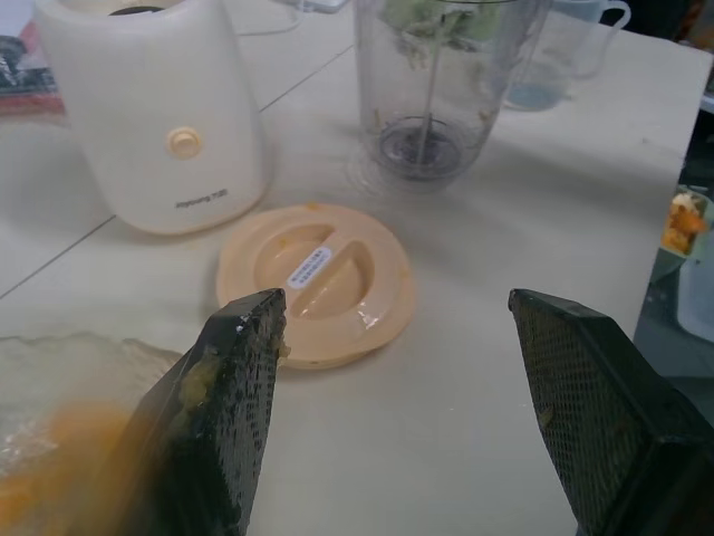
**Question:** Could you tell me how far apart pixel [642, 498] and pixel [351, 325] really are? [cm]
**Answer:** It comes to 21.1 cm.

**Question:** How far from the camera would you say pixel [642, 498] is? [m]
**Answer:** I'd estimate 0.059 m.

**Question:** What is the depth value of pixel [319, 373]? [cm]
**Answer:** 26.9 cm.

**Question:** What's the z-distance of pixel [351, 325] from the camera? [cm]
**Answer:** The camera is 26.6 cm from pixel [351, 325].

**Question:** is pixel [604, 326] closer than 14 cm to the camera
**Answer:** yes

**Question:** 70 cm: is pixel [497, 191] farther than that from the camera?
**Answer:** no

